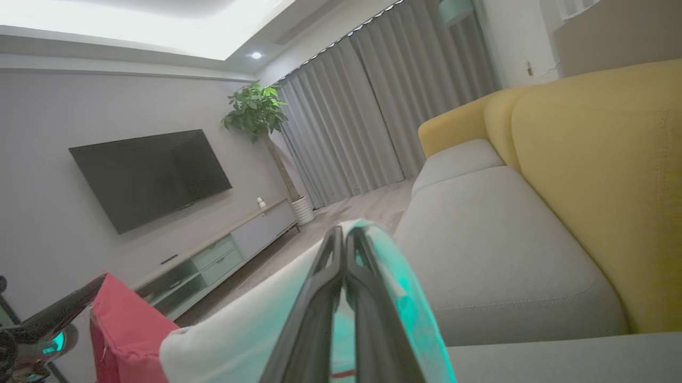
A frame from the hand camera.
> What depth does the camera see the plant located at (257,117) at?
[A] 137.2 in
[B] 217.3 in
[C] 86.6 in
[A]
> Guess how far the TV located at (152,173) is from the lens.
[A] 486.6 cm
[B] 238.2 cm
[B]
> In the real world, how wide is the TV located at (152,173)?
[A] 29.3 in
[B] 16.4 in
[A]
